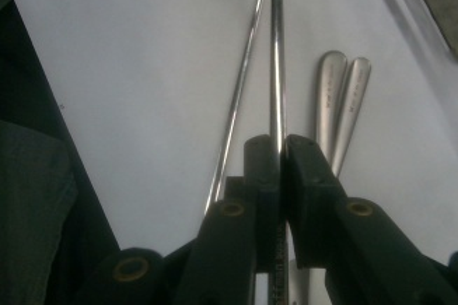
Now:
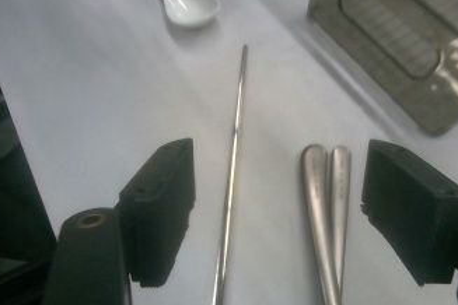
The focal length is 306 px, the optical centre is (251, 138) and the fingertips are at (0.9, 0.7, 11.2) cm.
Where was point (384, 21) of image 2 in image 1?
out of view
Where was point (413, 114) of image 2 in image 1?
[448, 35]
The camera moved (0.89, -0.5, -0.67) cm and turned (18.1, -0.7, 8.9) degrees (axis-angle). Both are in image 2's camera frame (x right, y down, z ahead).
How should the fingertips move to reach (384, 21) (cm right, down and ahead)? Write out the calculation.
Match in image 1: out of view, so can't triangulate
Depth ~ 20.0 cm
Right of the camera = (x - centre x) * depth / focal length = (384 - 251) * 20.0 / 306 = 8.7 cm
Down from the camera = (y - centre y) * depth / focal length = (21 - 138) * 20.0 / 306 = -7.6 cm
Offset = (right, down, depth) - fingertips = (8.7, -7.6, 20.0) - (0.9, 0.7, 11.2) = (7.8, -8.3, 8.8) cm
Between the fingers? no
